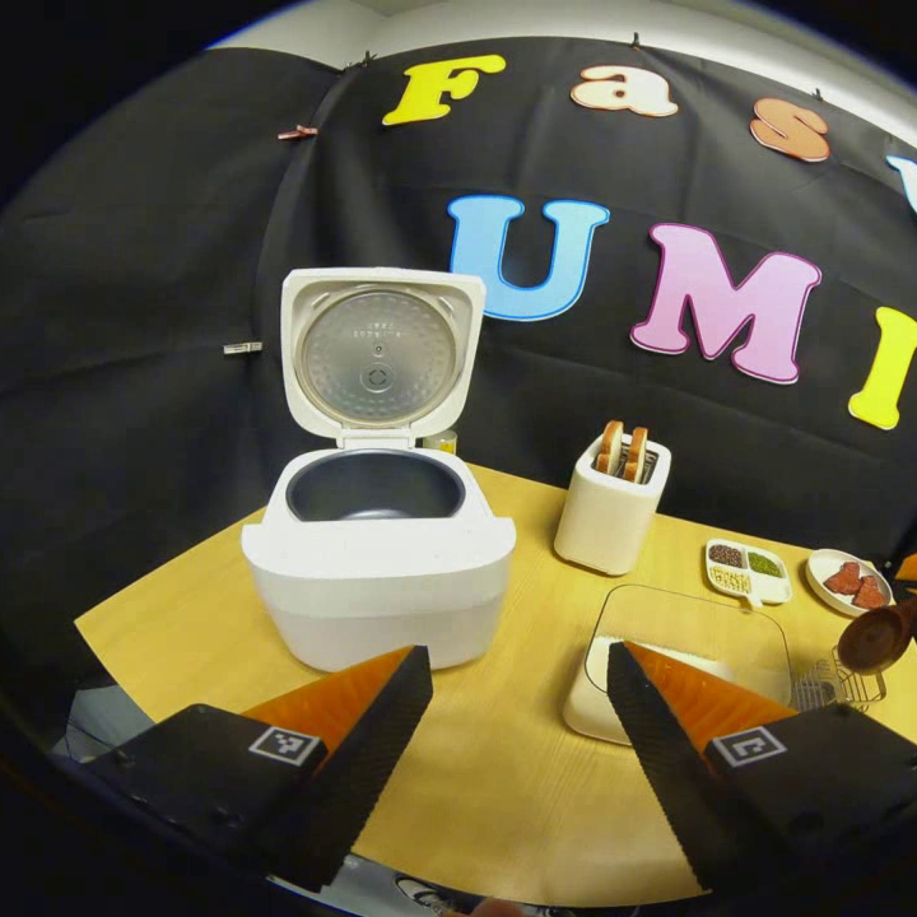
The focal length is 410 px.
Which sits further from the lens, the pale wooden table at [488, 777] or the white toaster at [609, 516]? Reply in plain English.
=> Comparing the white toaster at [609, 516] with the pale wooden table at [488, 777], the object at greater depth is the white toaster.
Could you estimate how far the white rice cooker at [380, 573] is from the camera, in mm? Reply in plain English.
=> The white rice cooker at [380, 573] is at a depth of 258 mm.
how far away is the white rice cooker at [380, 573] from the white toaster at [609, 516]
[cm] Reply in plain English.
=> The vector from the white toaster at [609, 516] to the white rice cooker at [380, 573] has a length of 32.7 cm.
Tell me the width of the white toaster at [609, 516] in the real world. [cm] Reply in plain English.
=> The physical width of the white toaster at [609, 516] comes out to 11.5 cm.
